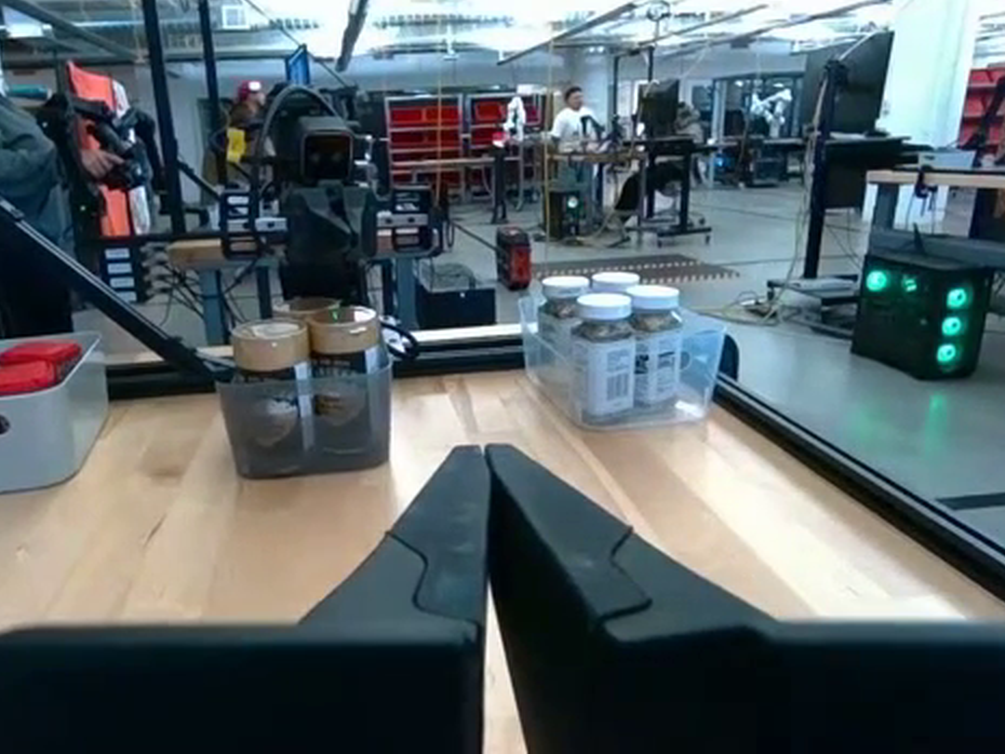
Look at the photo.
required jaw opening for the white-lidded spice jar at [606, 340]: 5 cm.
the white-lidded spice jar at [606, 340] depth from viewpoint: 59 cm.
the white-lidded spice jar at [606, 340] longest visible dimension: 11 cm.
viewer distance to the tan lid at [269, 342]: 52 cm.
